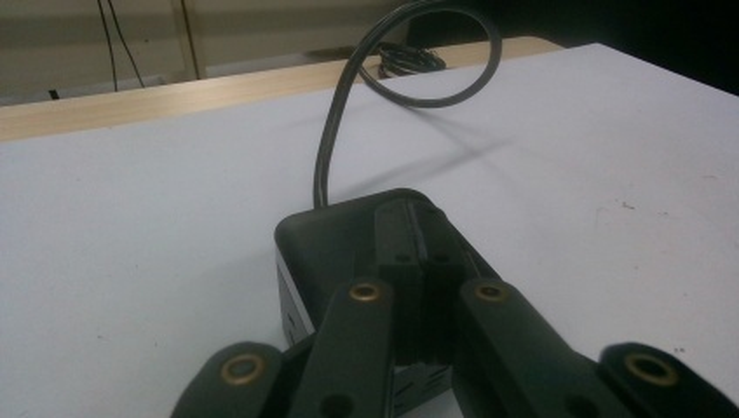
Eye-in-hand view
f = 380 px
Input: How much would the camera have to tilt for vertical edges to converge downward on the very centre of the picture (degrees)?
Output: Around 48°.
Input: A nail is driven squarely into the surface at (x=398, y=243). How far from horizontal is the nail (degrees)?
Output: Around 70°.
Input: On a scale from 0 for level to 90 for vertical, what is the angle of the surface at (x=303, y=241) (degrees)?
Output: Around 6°.
